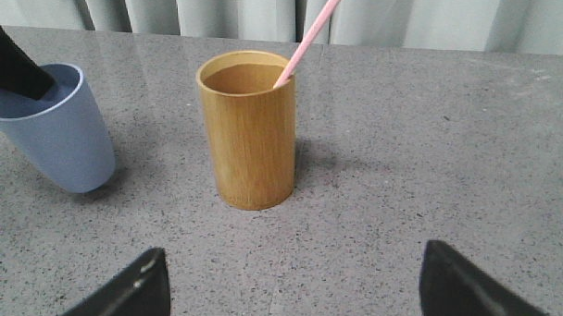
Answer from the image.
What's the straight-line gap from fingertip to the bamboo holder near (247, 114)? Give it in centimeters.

25.3cm

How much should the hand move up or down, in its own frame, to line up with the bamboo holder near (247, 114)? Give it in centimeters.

down 2.6cm

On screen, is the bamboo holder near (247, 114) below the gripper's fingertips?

no

